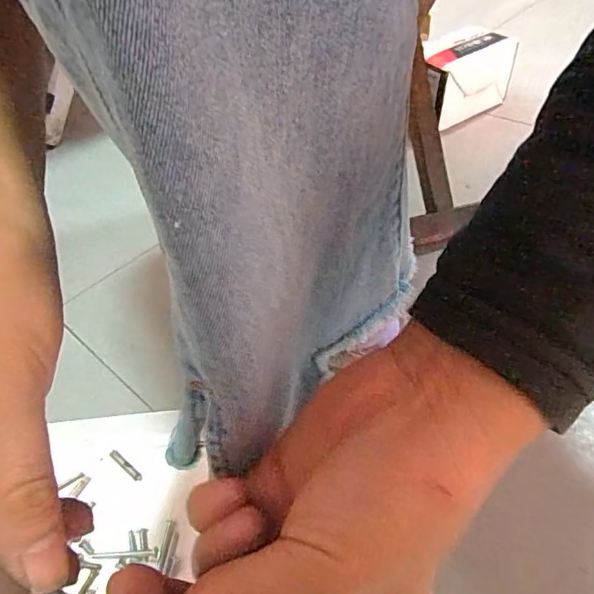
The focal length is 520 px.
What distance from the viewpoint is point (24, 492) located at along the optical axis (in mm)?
130

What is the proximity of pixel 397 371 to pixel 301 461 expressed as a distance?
0.044 metres

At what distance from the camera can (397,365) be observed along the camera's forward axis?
15.4 centimetres

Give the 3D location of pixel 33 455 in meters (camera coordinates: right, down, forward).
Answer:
(-0.069, 0.042, 0.133)

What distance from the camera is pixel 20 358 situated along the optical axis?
13.7cm

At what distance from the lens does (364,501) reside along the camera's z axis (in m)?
0.135

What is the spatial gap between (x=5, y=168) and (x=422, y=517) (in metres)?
0.158

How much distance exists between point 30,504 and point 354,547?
3.28 inches

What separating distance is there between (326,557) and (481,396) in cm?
5.7

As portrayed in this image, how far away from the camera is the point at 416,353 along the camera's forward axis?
0.153 metres

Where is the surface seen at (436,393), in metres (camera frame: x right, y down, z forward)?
(0.037, 0.026, 0.142)

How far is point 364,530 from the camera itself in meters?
0.132

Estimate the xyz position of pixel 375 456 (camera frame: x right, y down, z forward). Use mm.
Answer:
(21, 42, 139)

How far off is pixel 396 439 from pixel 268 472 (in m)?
0.056

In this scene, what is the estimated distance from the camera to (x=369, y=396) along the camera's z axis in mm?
153

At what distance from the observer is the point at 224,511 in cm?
16.2

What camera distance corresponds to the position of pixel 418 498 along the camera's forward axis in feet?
0.430

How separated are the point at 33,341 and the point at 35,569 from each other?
0.058 metres
